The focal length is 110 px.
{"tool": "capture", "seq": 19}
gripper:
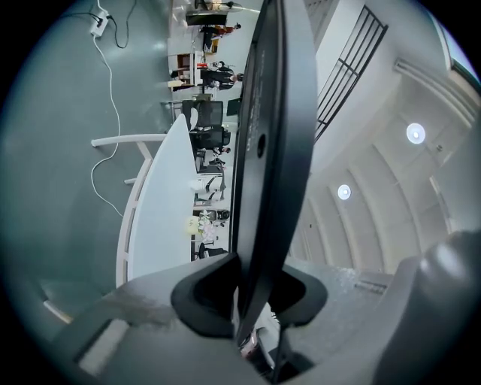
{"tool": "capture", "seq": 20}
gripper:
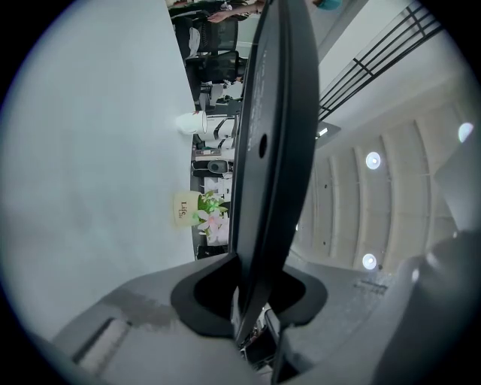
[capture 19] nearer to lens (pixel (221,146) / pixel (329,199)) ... pixel (221,146)
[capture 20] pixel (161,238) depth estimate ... 0.2 m
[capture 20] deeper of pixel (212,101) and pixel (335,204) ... pixel (335,204)
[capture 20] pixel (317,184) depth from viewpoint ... 5.1 m
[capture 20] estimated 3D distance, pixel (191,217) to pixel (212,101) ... 2.2 m
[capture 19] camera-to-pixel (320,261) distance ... 4.1 m
